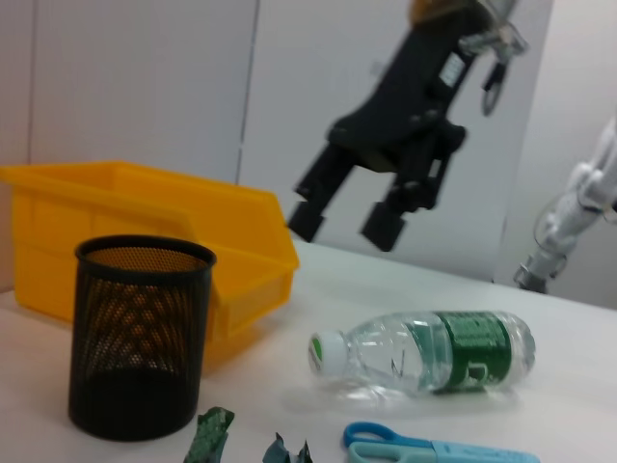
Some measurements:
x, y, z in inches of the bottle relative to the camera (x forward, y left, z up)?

16.3, -3.0, -3.3

